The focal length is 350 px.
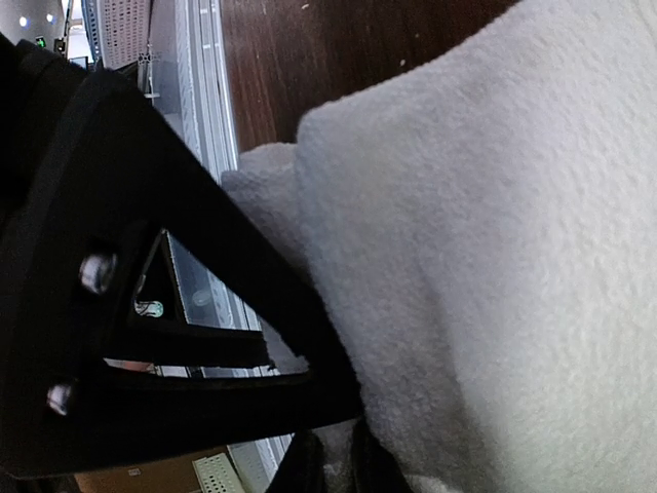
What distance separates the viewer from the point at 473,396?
57mm

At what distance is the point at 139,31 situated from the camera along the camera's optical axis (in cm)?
55.3

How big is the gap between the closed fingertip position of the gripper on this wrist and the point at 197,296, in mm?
334

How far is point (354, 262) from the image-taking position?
0.07 m

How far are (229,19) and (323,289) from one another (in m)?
0.15

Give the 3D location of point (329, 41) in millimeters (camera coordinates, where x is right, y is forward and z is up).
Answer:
(-1, 82, 54)

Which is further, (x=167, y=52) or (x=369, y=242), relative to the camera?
(x=167, y=52)

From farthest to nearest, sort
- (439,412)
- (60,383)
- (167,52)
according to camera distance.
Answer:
1. (167,52)
2. (439,412)
3. (60,383)

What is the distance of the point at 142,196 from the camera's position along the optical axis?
0.04m

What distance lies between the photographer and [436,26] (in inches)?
2.09

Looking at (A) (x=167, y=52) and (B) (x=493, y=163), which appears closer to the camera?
(B) (x=493, y=163)

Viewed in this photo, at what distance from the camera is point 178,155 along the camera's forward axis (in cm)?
4.3

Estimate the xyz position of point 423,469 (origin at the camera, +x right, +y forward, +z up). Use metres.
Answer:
(0.020, 0.066, -0.051)

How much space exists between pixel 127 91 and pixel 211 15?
0.600ft

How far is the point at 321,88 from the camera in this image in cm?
9.0

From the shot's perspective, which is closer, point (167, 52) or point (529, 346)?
point (529, 346)

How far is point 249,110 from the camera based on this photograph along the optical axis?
0.14m

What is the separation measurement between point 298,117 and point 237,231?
66mm

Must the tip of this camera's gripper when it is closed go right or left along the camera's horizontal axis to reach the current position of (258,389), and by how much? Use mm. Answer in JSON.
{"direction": "left", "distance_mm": 17}

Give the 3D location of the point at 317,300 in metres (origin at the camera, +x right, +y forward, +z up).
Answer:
(-0.003, 0.067, -0.011)

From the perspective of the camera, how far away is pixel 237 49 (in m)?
0.14

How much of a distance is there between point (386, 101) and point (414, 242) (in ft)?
0.09

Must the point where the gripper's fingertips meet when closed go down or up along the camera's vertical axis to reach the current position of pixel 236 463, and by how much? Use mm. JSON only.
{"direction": "down", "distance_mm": 411}

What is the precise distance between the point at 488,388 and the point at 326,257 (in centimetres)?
3.9

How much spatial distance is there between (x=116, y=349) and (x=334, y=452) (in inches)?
2.57

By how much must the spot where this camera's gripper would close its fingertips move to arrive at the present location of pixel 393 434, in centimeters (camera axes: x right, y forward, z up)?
(1.2, -2.4, 1.3)

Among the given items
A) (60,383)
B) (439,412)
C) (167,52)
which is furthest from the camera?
(167,52)
